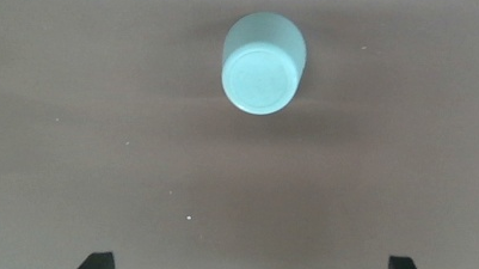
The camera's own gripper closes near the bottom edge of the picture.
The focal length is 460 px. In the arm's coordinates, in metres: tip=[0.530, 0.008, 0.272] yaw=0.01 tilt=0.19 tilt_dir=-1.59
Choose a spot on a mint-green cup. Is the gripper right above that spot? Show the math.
Mint-green cup: pixel (263, 63)
Going straight down, the gripper lands at: (270, 101)
Error right in the image ≈ -0.005 m
Error up in the image ≈ 0.029 m
Image right, in the arm's axes = (cos(yaw), sin(yaw)) = (cos(0.01), sin(0.01)) = (1.000, 0.010)
Image up, in the arm's axes = (-sin(yaw), cos(yaw)) = (-0.010, 1.000)
Move = error right · image right + error up · image up = -0.005 · (1.000, 0.010) + 0.029 · (-0.010, 1.000) = (-0.005, 0.029) m
Target = tip + move = (0.530, 0.008) + (-0.005, 0.029) = (0.525, 0.037) m
Distance to move = √((-0.005)² + 0.029²) = 0.029 m
Lined up (within 0.02 m)? 0.029 ≥ 0.02, so no
